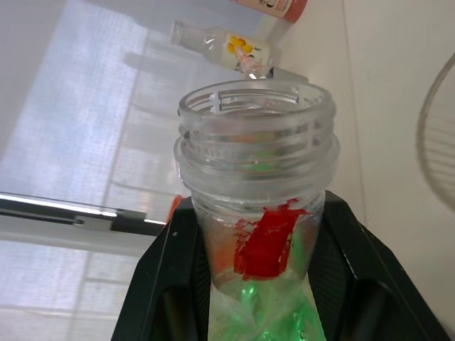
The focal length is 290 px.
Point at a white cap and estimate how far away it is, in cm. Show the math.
Location: (190, 37)
Edge pixels: (171, 30), (204, 42)
Apparent span = √((204 − 171)² + (42 − 30)²) = 35 px
Real span ≈ 5.8 cm
Depth = focal length × real span ÷ apparent span = 290 × 5.8 ÷ 35 = 48.1 cm
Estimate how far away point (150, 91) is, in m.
0.797
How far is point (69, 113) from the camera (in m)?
0.708
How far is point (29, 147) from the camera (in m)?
0.663
